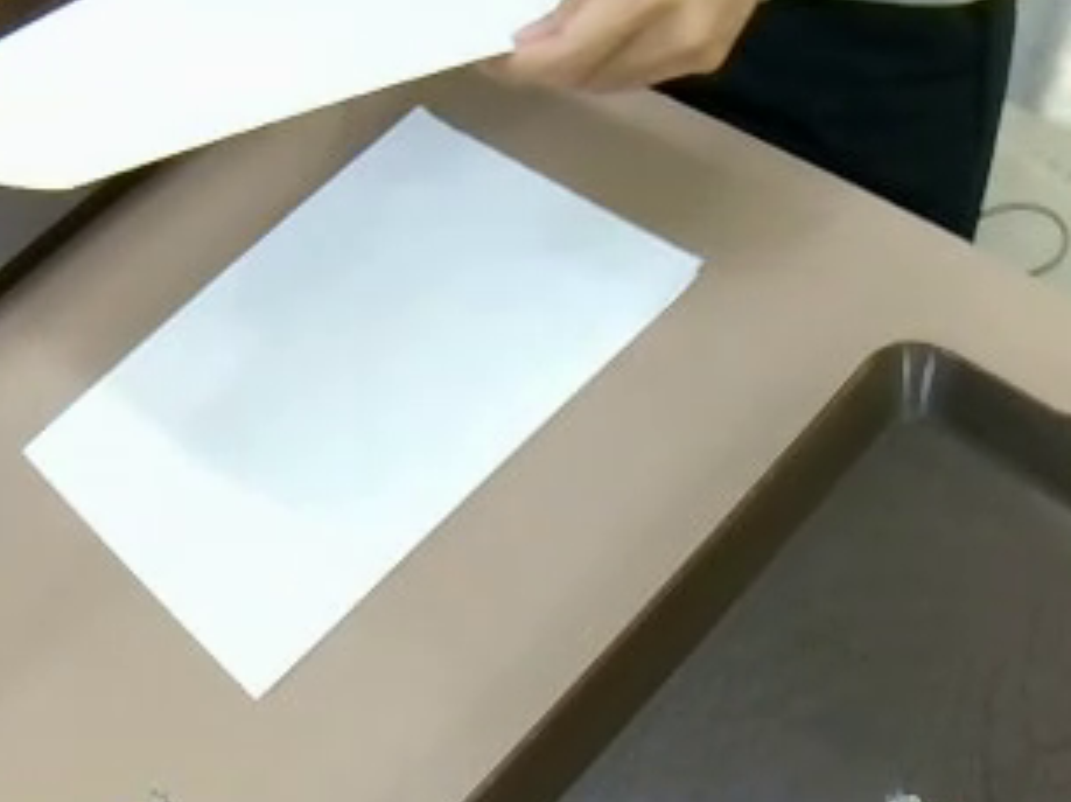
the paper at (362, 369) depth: 24.4 in
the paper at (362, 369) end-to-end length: 11.7 in
